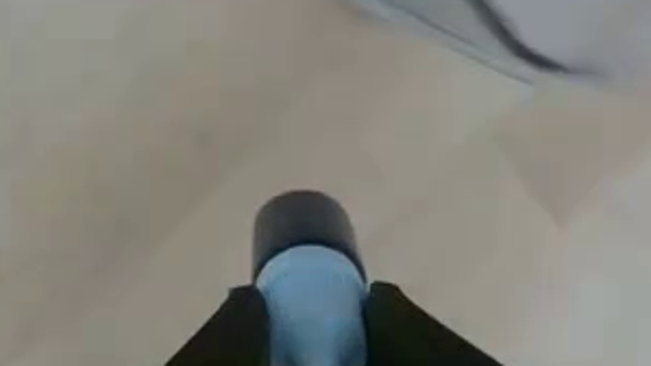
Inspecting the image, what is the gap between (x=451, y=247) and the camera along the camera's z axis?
0.777 ft

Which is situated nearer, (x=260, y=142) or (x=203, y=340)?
(x=203, y=340)

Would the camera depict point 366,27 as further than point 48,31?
Yes

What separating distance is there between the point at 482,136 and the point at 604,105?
0.043 meters

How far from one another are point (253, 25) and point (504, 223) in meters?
0.104

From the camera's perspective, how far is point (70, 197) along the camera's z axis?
200 mm

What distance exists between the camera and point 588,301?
255 mm

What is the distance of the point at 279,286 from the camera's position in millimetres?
101

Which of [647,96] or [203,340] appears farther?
[647,96]

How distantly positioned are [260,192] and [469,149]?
0.068 metres

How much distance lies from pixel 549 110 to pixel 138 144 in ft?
0.430

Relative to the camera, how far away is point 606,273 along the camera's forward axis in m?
0.254

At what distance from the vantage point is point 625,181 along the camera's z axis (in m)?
0.250

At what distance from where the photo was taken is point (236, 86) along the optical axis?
0.684 ft

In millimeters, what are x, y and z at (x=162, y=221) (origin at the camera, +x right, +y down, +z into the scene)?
(-50, 12, 209)

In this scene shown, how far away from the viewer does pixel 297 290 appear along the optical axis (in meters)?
0.100

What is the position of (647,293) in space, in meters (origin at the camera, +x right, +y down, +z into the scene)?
(0.110, 0.038, 0.260)

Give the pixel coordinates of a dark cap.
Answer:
(305, 218)
